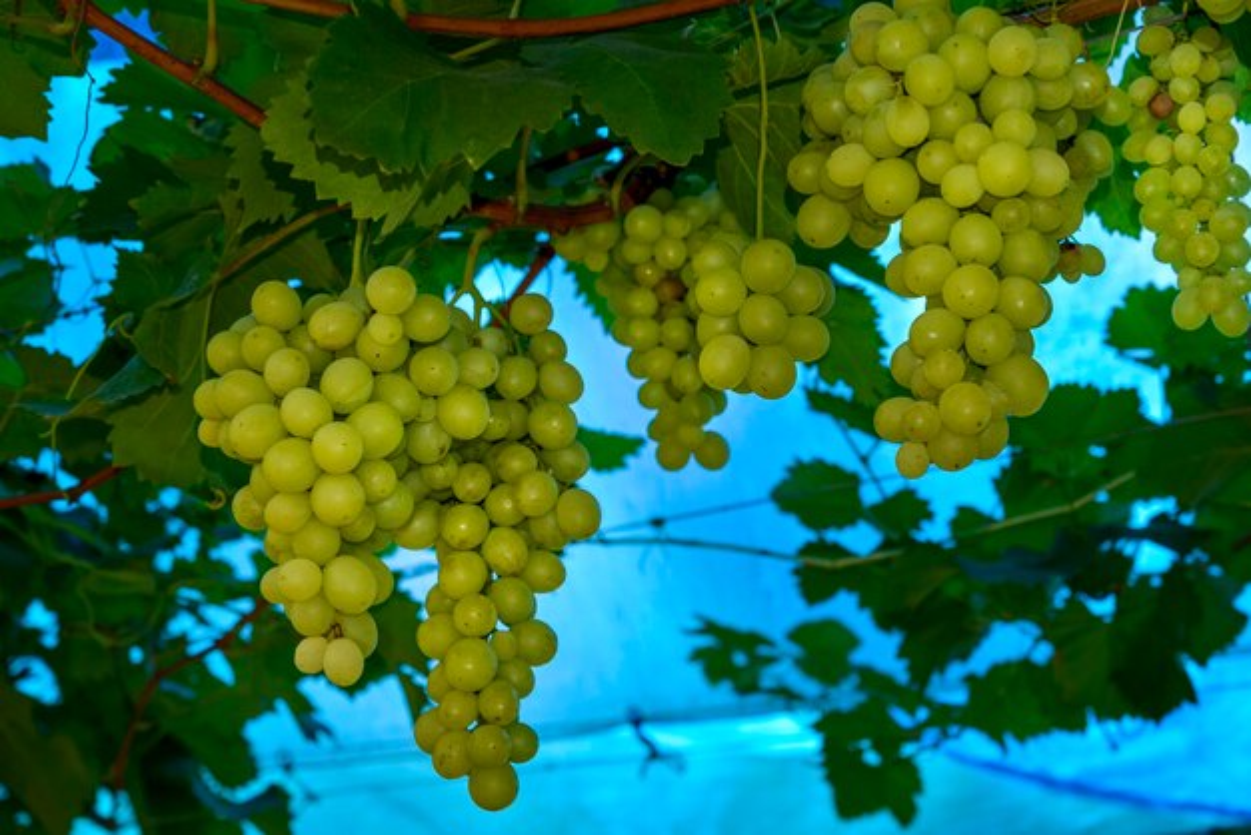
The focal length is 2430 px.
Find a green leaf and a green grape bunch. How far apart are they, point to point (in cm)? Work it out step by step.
Green leaf: pixel (356, 172), depth ≈ 89.1 cm
Green grape bunch: pixel (410, 480), depth ≈ 89.0 cm
Gap across the image ≈ 11.5 cm
Depth gap = 89.1 − 89.0 = 0.1 cm
Total distance = √(gap across the image² + depth gap²) = √(11.5² + 0.1²) = 11.5 cm
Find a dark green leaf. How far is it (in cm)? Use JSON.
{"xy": [644, 88], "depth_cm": 86.5}
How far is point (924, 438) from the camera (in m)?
0.810
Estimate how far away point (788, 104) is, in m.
0.941
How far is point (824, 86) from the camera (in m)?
0.867
